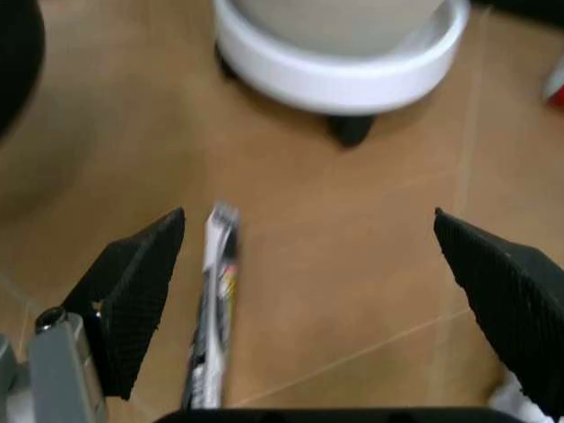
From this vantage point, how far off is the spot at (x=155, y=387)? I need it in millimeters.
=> About 267 mm
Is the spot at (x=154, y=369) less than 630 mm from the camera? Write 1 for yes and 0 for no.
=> 1
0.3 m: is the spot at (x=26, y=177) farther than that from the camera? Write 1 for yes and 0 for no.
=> 1
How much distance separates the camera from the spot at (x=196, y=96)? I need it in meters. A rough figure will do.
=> About 0.47 m
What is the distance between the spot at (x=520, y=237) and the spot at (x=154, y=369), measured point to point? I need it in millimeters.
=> About 437 mm
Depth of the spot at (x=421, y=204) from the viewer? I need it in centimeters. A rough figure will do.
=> About 38 cm
